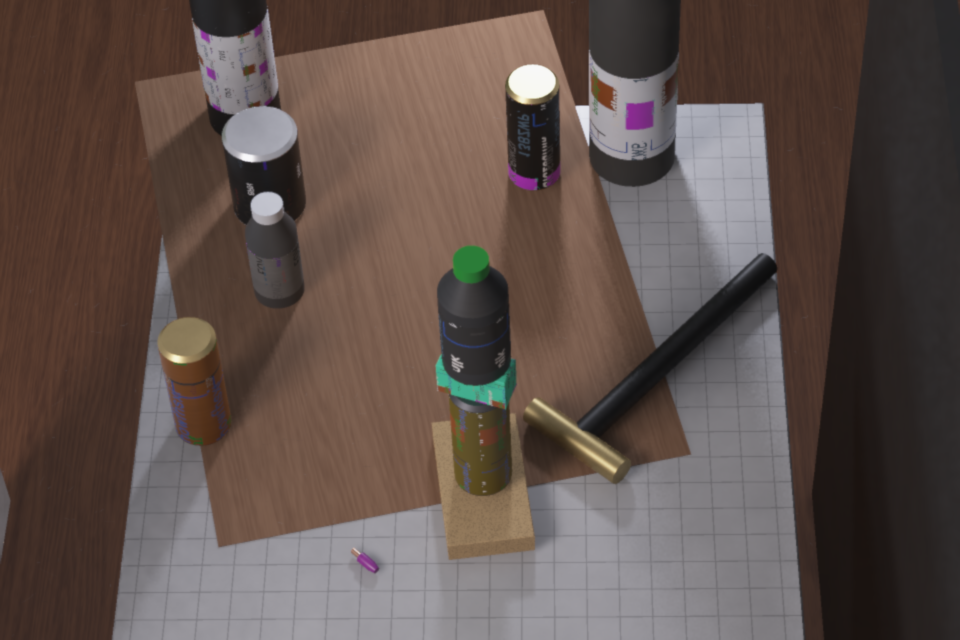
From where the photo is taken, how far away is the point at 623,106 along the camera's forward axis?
2.474 m

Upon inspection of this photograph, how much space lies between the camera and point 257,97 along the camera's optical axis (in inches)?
101.55

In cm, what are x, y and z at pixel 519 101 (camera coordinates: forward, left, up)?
(246.3, -3.8, 21.3)

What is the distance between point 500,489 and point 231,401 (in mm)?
289

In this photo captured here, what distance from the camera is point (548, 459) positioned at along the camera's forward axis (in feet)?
7.714

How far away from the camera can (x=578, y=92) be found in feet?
11.984

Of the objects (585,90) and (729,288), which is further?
(585,90)

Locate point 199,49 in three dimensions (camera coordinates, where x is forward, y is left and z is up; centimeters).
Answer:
(254.5, 28.2, 27.2)

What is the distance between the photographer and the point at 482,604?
7.396 feet

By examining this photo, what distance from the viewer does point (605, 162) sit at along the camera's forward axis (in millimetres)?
2550

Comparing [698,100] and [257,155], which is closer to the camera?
[257,155]

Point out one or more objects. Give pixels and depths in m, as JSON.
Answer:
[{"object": "bottle", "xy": [474, 319], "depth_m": 2.093}, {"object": "can", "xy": [194, 381], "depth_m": 2.294}]

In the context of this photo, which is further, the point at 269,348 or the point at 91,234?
the point at 91,234

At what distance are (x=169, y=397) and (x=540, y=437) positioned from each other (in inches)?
13.67

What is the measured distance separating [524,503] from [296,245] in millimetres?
350

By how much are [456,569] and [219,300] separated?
397mm

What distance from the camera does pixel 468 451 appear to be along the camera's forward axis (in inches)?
88.38

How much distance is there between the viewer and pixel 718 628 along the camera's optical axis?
2.230m
